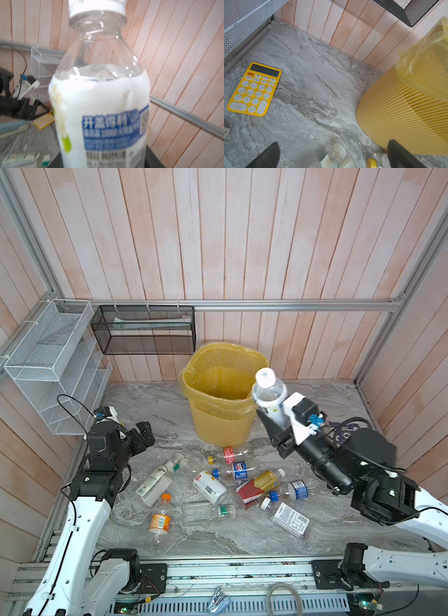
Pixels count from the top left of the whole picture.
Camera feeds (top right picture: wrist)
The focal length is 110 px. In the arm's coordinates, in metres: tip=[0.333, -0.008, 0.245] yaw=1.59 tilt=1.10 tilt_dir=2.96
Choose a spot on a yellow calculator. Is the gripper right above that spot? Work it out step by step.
Yellow calculator: at (254, 89)
Going straight down, the gripper lands at: (297, 158)
Error right in the picture ~ -0.140 m
Error up in the picture ~ 0.148 m
Picture right, in the arm's axes = (cos(yaw), sin(yaw)) = (cos(1.59), sin(1.59)) = (-0.019, 1.000)
Picture up, in the arm's axes = (-sin(yaw), cos(yaw)) = (-1.000, -0.019)
Move = error right * picture right + error up * picture up = -0.140 * (-0.019, 1.000) + 0.148 * (-1.000, -0.019) = (-0.145, -0.143) m
Goal = tip + move = (0.333, -0.008) + (-0.145, -0.143) = (0.188, -0.151) m
Length of the move = sqrt((-0.145)**2 + (-0.143)**2) = 0.204 m
Lined up (within 0.02 m)? 0.204 >= 0.02, so no
